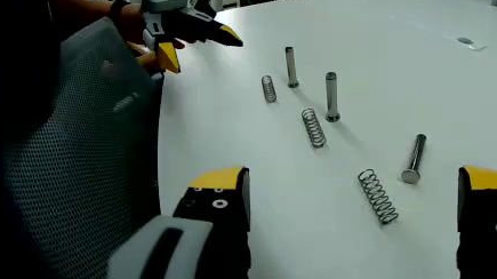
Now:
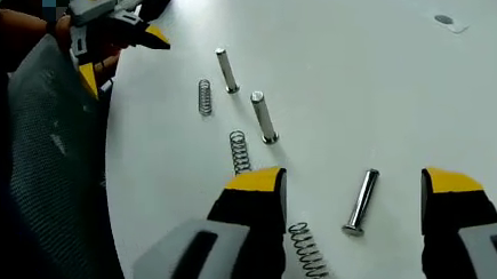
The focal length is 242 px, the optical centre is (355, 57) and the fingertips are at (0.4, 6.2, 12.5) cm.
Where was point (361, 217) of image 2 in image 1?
[417, 165]
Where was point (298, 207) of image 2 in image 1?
[364, 161]
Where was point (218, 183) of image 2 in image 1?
[294, 152]
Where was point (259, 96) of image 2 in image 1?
[334, 75]
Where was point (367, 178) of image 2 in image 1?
[417, 139]
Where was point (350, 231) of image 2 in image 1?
[408, 176]
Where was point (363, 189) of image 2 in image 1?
[416, 146]
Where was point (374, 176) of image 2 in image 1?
[423, 139]
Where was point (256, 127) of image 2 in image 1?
[321, 109]
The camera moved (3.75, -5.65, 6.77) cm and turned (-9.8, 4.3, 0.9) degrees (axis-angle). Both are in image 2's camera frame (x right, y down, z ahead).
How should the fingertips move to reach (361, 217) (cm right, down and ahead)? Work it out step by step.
Match in image 1: (417, 165)
Lens distortion: too large to triangulate
Depth by eye ≈ 15.2 cm
Right of the camera ≈ 0.5 cm
Down from the camera ≈ 12.0 cm
Offset = (right, down, depth) − fingertips = (0.5, 12.0, 15.2) − (0.4, 6.2, 12.5) = (0.1, 5.8, 2.7) cm
Between the fingers? no
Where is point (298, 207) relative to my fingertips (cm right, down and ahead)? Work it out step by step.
Match in image 1: (364, 161)
Lens distortion: too large to triangulate
Depth by eye ≈ 16.1 cm
Right of the camera ≈ -4.4 cm
Down from the camera ≈ 11.9 cm
Offset = (right, down, depth) − fingertips = (-4.4, 11.9, 16.1) − (0.4, 6.2, 12.5) = (-4.8, 5.7, 3.6) cm
Between the fingers? no
